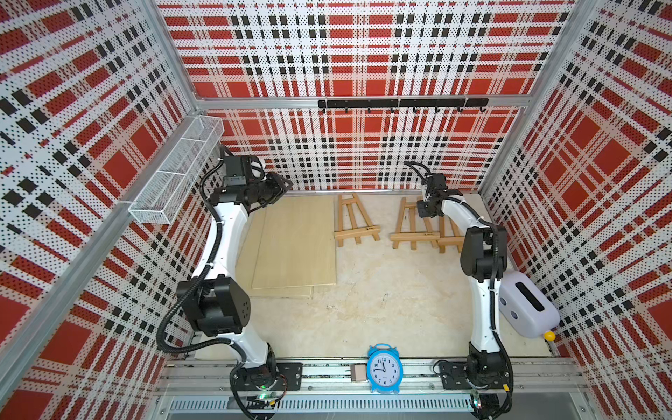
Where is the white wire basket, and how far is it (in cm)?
(159, 202), 69.4 cm
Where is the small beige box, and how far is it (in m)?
(358, 371), 0.742 m
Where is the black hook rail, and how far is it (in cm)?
(368, 105), 90.1 cm
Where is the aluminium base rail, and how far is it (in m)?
(328, 393), 0.724 m
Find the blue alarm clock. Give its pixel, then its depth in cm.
(385, 366), 74.4 cm
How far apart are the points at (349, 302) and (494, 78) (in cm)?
90.9
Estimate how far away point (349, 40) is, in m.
0.78
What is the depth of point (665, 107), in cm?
54.3
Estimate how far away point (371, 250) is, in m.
1.05
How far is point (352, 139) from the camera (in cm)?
106.7
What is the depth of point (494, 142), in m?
1.07
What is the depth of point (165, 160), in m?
0.73
